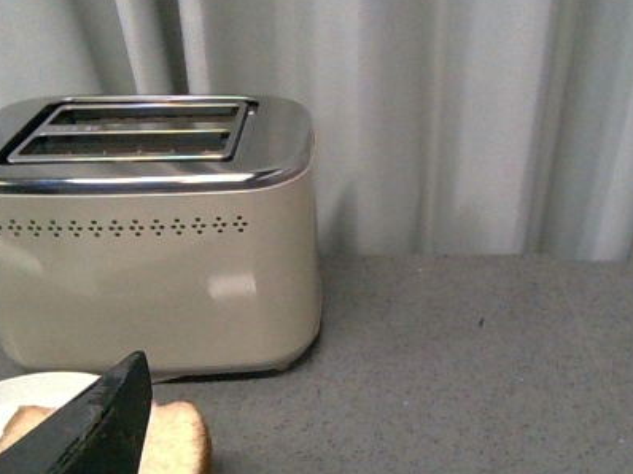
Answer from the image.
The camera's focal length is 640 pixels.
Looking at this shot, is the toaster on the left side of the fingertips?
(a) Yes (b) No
a
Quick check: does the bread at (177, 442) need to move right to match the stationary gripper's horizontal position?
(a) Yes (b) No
a
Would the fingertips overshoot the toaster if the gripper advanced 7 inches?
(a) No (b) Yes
a
